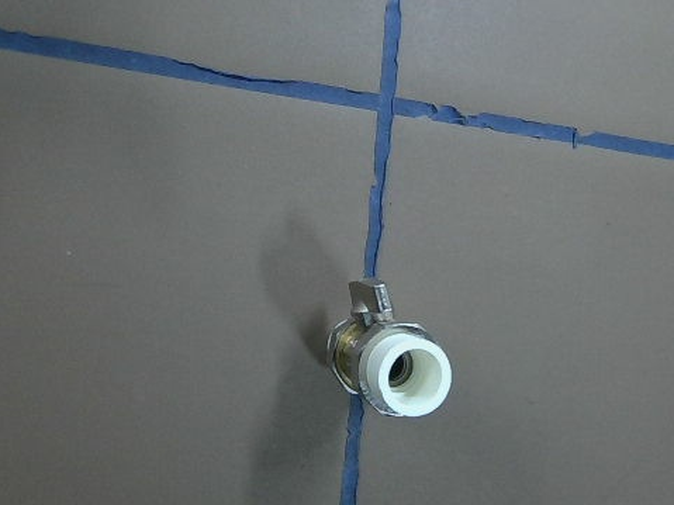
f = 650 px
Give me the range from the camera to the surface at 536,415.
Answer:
That's 39.3 centimeters.
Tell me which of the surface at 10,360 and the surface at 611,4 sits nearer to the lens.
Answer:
The surface at 10,360 is nearer.
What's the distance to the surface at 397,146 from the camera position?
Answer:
Somewhere near 37.3 centimeters.
